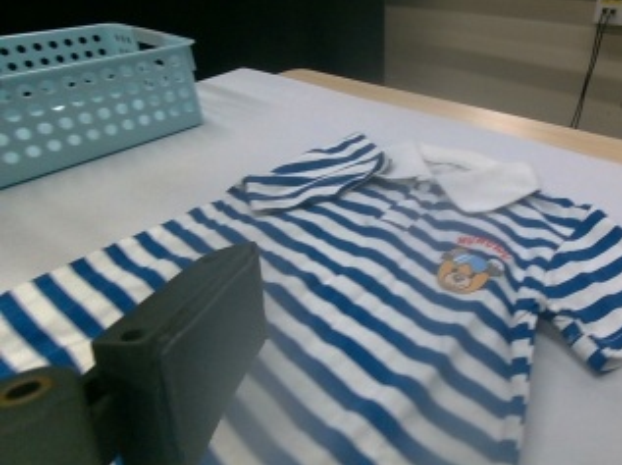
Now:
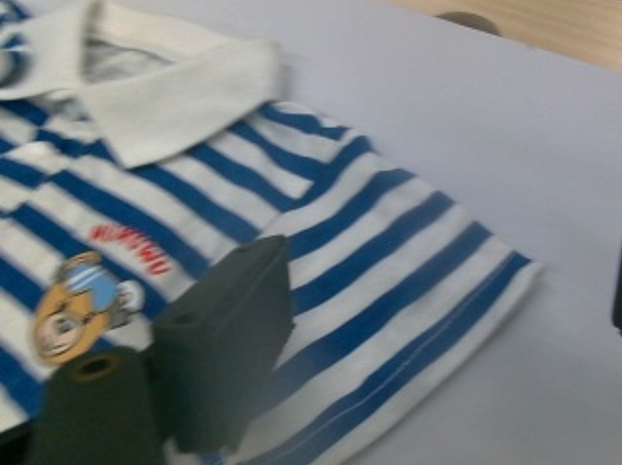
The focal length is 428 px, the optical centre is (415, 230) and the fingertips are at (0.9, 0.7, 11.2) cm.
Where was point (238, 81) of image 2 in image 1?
[521, 179]
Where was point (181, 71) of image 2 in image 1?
[489, 171]
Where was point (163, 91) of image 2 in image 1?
[481, 180]
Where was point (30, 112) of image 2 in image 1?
[399, 188]
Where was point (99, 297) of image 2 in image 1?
[476, 266]
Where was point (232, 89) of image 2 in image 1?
[518, 182]
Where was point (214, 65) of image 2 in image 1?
[507, 170]
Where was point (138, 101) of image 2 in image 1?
[467, 183]
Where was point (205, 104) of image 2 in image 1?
[504, 188]
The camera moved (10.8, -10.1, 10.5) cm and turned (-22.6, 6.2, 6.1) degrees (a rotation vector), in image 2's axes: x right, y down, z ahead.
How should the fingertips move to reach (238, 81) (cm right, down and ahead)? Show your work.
Same point in image 1: (521, 179)
Lens distortion: small
With the camera's turn undone = (521, 179) rotated by (22.6, -6.2, -6.1) degrees = (467, -18)
Parallax in x = 467 - 238 = 229 px
Pixels from centre = 467 - 415 = 52 px
Depth = (focal length · move right - pixels from centre · move ahead) / parallax = (428 · 10.8 - 52 · 10.5) / 229 = (4622.4 - 546) / 229 = 4076.4 / 229 = 17.8 cm
Right of the camera = (x - centre x) · depth / focal length = (238 - 415) · 17.8 / 428 = -7.4 cm
Down from the camera = (y - centre y) · depth / focal length = (81 - 230) · 17.8 / 428 = -6.2 cm
Offset = (right, down, depth) - fingertips = (-7.4, -6.2, 17.8) - (0.9, 0.7, 11.2) = (-8.3, -6.9, 6.6) cm
If I closed now, would that point be between the fingertips? no
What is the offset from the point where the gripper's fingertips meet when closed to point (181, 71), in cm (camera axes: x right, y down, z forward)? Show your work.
Same point in image 1: (489, 171)
Lens distortion: small
With the camera's turn undone = (489, 171) rotated by (22.6, -6.2, -6.1) degrees = (432, -26)
Parallax in x = 432 - 181 = 251 px
Pixels from centre = 432 - 415 = 17 px
Depth = (focal length · move right - pixels from centre · move ahead) / parallax = (428 · 10.8 - 17 · 10.5) / 251 = (4622.4 - 178.5) / 251 = 4443.9 / 251 = 17.7 cm
Right of the camera = (x - centre x) · depth / focal length = (181 - 415) · 17.7 / 428 = -9.7 cm
Down from the camera = (y - centre y) · depth / focal length = (71 - 230) · 17.7 / 428 = -6.6 cm
Offset = (right, down, depth) - fingertips = (-9.7, -6.6, 17.7) - (0.9, 0.7, 11.2) = (-10.6, -7.3, 6.5) cm
If I closed now, would that point be between the fingertips? no
